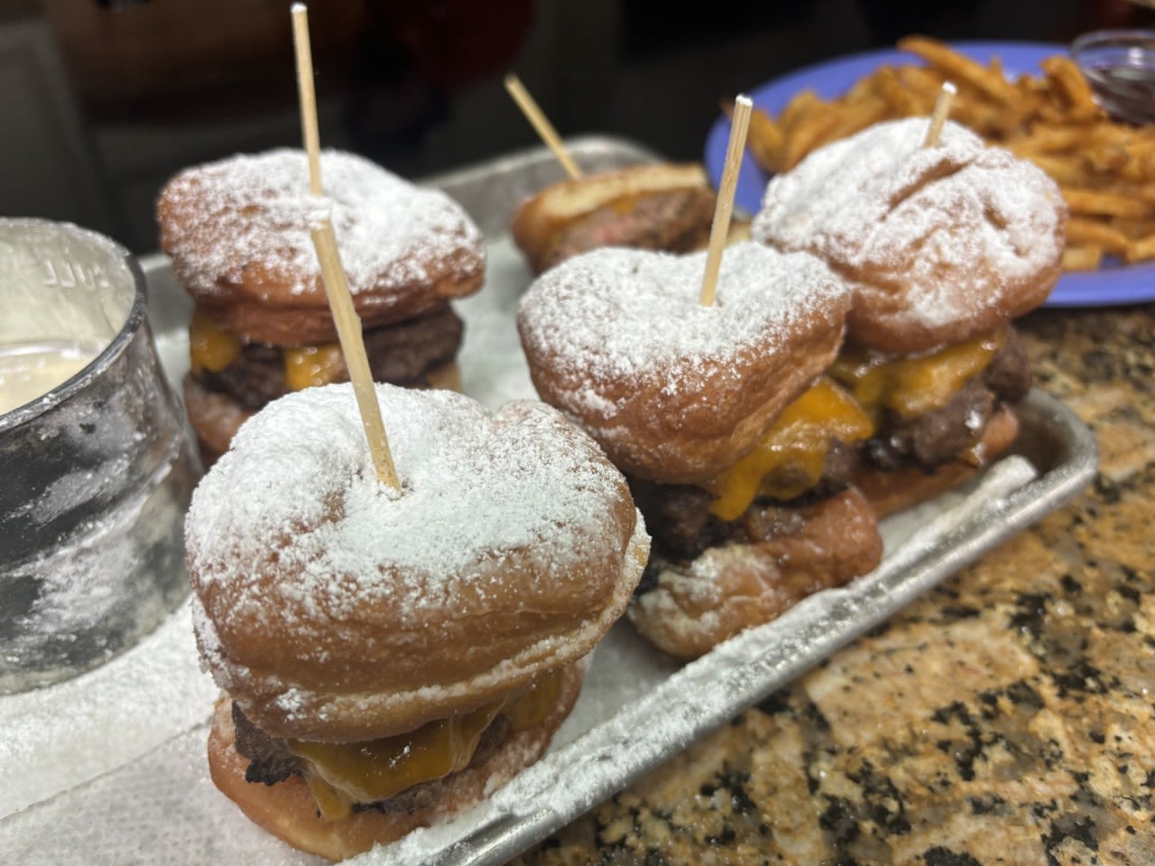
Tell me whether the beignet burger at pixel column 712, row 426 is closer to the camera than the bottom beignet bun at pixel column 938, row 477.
Yes.
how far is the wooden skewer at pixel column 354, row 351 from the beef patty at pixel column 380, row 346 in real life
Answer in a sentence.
In the real scene, the beef patty at pixel column 380, row 346 and the wooden skewer at pixel column 354, row 351 are separated by 118 mm, point to point.
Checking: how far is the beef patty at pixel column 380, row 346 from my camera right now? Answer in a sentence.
The range from the camera to the beef patty at pixel column 380, row 346 is 365 mm.
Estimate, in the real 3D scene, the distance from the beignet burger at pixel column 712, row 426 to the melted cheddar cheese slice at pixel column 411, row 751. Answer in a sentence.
A straight line from the beignet burger at pixel column 712, row 426 to the melted cheddar cheese slice at pixel column 411, row 751 would be 98 mm long.
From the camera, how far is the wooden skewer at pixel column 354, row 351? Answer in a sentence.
The photo places the wooden skewer at pixel column 354, row 351 at a depth of 248 mm.
